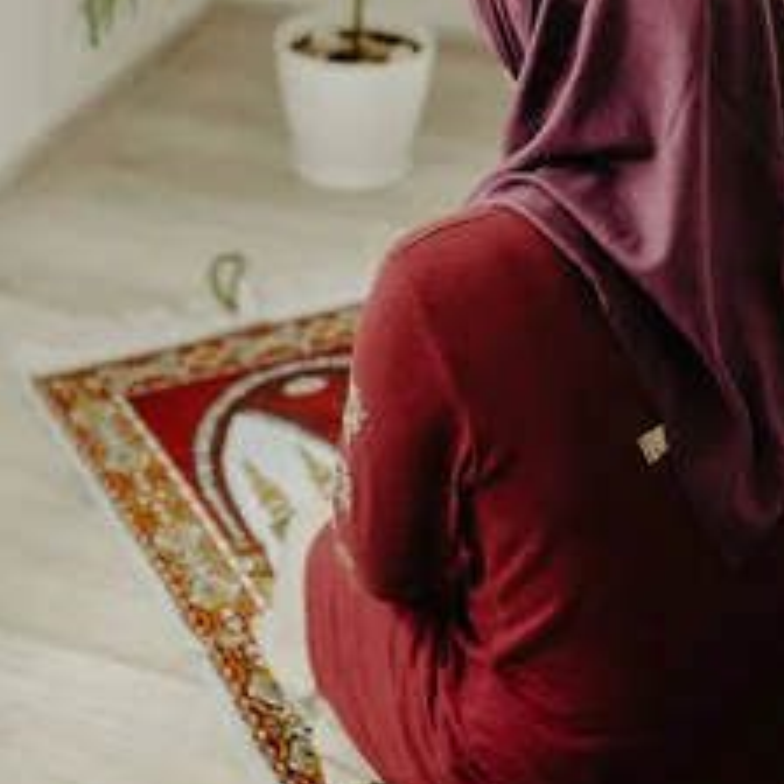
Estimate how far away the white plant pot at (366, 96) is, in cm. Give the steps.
Edge pixels: (336, 20), (336, 193)
Real span: about 27.3 cm
Span in the image = 193 - 20 = 173 px
Focal length: about 2040 px
Depth = focal length * real span / span in the image = 2040 * 27.3 / 173 = 321.9 cm
